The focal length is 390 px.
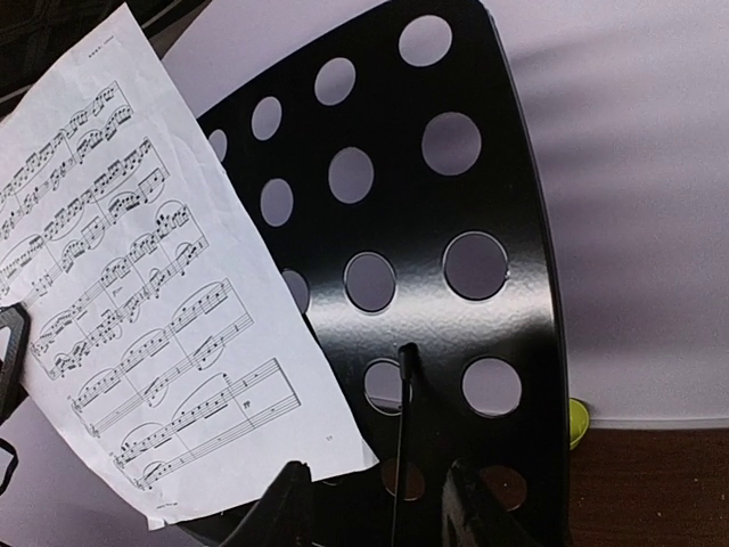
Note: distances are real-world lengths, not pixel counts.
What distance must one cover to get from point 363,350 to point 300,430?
0.178 ft

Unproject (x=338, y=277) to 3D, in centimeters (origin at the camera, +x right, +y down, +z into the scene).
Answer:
(-1.3, 0.3, 15.7)

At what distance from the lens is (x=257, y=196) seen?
179mm

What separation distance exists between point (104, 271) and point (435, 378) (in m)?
0.18

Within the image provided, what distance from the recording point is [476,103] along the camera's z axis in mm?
120

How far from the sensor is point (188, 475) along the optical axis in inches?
7.35

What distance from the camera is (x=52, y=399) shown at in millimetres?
183

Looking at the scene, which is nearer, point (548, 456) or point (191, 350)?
point (548, 456)

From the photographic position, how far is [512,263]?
0.12m

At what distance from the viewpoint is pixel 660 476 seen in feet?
1.47

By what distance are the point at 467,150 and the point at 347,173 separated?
0.05m

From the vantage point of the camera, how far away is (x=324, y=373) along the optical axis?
16.4 centimetres

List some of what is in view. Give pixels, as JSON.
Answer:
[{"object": "thin wire page holder", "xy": [401, 433]}]

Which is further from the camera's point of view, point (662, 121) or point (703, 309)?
point (703, 309)

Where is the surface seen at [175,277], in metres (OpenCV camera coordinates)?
(-0.098, 0.003, 0.179)

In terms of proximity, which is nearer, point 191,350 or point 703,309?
point 191,350

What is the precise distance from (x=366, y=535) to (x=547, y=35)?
0.50 metres

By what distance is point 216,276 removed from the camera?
17.9cm
